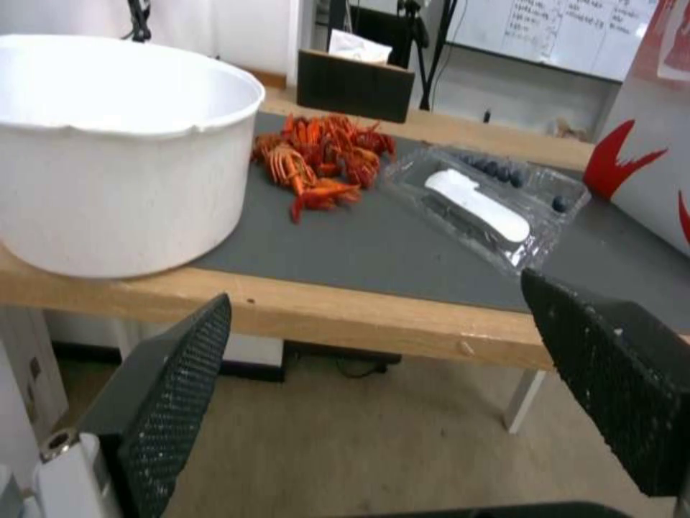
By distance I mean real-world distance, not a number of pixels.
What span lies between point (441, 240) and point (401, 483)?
82.6 cm

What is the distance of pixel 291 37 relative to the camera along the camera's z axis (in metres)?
0.762

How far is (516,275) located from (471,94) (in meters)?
2.910

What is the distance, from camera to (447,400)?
127.3cm

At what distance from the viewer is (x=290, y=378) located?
4.049 feet

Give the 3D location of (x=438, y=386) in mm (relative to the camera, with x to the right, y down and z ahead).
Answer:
(359, 353, 1311)

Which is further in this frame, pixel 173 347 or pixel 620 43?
pixel 620 43

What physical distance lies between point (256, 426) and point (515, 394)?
0.873m

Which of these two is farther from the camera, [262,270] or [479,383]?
[479,383]

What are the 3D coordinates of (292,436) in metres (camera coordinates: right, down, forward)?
(-0.155, 0.405, 1.077)

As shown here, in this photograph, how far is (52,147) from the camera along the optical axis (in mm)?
194

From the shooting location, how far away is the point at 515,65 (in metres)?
2.829

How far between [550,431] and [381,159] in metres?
1.153

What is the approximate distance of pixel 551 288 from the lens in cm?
10.1

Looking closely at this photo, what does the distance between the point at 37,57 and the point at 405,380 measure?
1.212 meters

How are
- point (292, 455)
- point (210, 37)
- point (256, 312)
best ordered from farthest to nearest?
point (292, 455), point (210, 37), point (256, 312)

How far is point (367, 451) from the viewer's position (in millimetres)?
1079

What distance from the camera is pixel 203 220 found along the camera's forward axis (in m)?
0.268

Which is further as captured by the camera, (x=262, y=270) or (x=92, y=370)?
(x=92, y=370)

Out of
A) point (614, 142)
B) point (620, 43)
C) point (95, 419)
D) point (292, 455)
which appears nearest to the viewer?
point (95, 419)

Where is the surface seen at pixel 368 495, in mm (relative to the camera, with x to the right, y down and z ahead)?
(71, 496, 983)

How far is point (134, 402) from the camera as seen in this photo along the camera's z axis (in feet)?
0.241

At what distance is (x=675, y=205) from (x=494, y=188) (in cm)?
24.8
